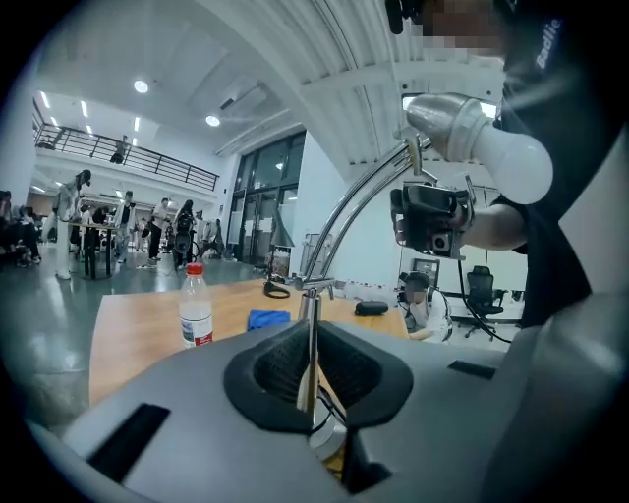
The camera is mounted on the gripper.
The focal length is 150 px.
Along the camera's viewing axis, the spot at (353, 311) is 0.68 metres out.
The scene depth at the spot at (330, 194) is 3.21 metres.
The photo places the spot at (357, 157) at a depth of 2.63 metres.
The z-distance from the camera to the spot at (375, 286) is 2.56 metres.
